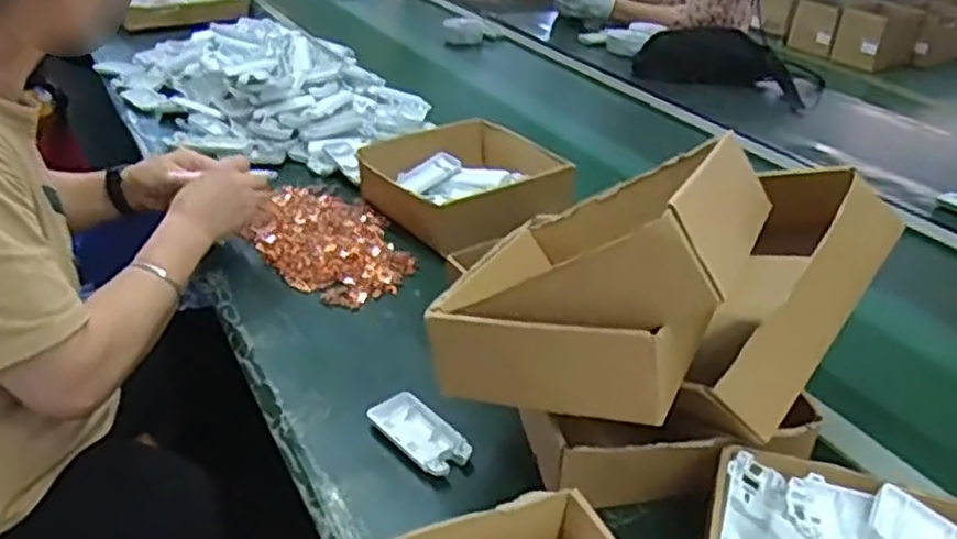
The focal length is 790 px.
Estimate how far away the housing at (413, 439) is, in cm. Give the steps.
Endpoints: (386, 399), (462, 466)
Real size ≈ 8.6 cm
Apparent size = √((462 - 386)² + (466 - 399)²) = 101 px
Depth = focal length × real size / apparent size = 790 × 8.6 / 101 = 67.3 cm
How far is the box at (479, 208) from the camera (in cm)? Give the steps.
Endpoints: (374, 207), (567, 160)
Real size ≈ 25.8 cm
Apparent size = √((567 - 374)² + (207 - 160)²) = 199 px
Depth = focal length × real size / apparent size = 790 × 25.8 / 199 = 102.4 cm
